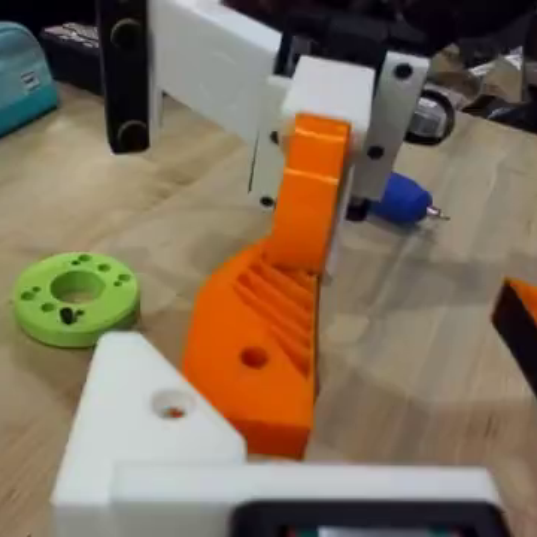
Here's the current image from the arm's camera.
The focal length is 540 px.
Q1. Looking at the bright green disc at <76, 296>, how wide is it in inches? Just the number.
A1. 3.3

Q2. How far does the bright green disc at <76, 296> lie from the point of view of this shot in inches? Just the number.
A2. 16.1

